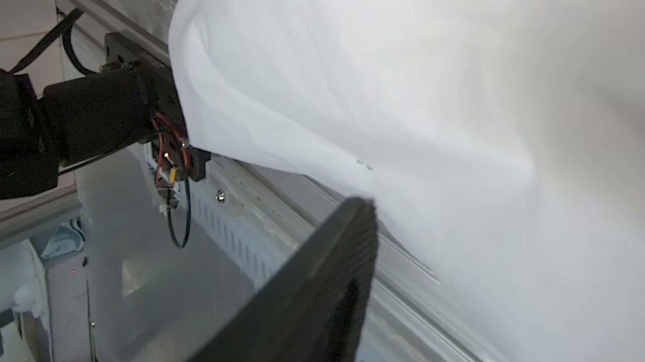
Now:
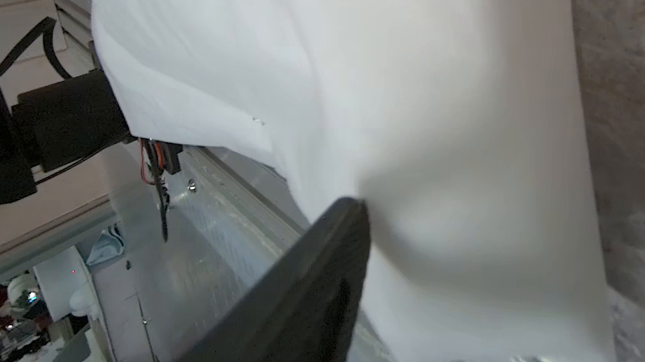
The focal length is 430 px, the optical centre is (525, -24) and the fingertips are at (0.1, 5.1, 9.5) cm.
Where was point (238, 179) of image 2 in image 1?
[277, 194]
